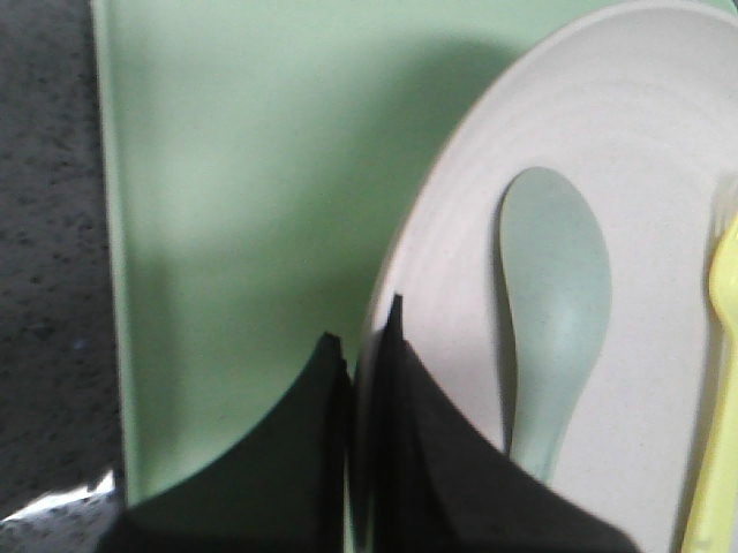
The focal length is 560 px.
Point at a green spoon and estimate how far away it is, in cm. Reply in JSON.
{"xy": [551, 242], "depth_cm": 17.7}
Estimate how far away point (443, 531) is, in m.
0.061
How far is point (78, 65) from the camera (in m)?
0.165
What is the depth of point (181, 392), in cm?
16.9
